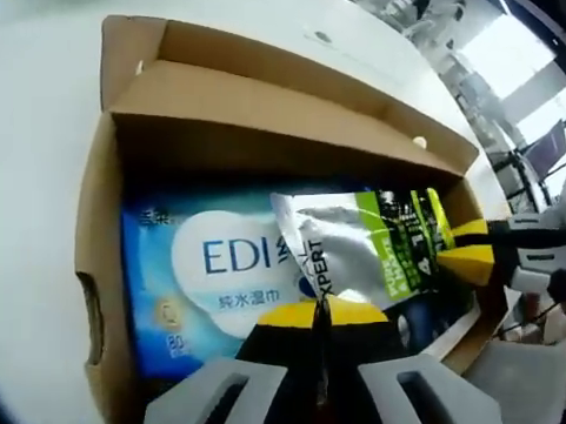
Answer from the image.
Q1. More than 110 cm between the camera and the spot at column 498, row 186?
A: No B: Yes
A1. A

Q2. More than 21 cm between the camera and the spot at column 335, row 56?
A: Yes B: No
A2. A

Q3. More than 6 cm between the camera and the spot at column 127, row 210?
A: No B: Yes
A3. B

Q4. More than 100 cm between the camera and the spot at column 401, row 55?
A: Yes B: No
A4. B

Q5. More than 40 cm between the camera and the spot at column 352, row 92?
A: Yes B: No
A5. B

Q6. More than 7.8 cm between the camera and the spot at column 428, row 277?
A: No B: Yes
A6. B

